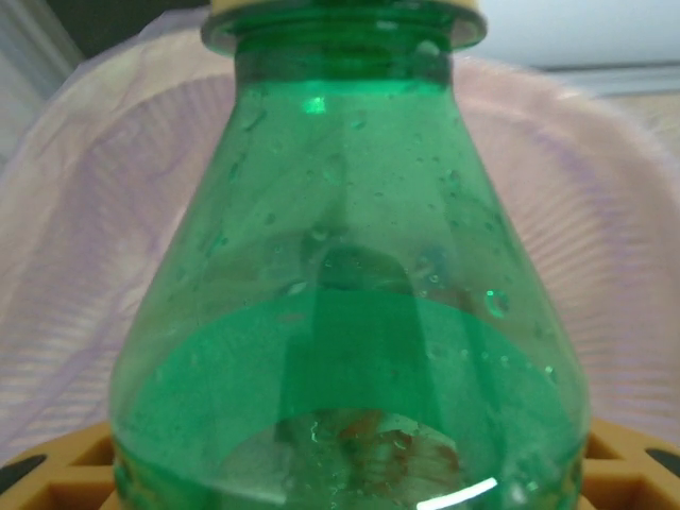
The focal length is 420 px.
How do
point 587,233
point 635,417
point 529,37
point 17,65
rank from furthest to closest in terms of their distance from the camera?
1. point 529,37
2. point 17,65
3. point 587,233
4. point 635,417

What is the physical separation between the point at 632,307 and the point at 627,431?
0.11 m

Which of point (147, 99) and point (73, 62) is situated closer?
point (147, 99)

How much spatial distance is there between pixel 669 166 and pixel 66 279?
0.786ft

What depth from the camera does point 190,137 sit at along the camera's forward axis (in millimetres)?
192

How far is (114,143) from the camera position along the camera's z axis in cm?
16.5

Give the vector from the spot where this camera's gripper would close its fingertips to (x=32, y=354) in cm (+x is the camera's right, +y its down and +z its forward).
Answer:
(-12.0, 0.6, 6.7)

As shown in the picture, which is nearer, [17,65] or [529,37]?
[17,65]

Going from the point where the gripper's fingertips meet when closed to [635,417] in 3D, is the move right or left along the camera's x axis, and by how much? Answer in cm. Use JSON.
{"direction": "right", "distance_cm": 11.1}

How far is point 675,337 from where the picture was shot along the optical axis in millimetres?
140

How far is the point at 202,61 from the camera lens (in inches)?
6.70

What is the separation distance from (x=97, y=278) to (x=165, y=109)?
8.3cm

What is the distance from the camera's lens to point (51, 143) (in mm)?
149

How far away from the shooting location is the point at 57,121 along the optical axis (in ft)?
0.49

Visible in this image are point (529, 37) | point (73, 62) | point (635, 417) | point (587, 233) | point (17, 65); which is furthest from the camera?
point (529, 37)

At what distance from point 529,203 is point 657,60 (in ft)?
2.09

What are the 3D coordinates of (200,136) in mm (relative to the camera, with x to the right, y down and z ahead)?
(-64, -55, 195)

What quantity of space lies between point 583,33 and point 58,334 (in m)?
0.69

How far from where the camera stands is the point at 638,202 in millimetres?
158

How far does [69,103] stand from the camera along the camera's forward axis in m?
0.15

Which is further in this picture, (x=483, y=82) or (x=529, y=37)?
(x=529, y=37)

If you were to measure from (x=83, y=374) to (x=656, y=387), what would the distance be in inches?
9.25

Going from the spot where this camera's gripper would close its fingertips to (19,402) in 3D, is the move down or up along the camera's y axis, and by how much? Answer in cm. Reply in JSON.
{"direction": "down", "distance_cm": 2.3}

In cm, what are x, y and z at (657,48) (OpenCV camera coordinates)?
(46.6, -29.6, 59.5)

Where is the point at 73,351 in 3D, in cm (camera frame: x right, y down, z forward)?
(-11.7, 4.4, 18.3)

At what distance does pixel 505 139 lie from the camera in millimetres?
178

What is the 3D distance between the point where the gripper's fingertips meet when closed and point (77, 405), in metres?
0.15
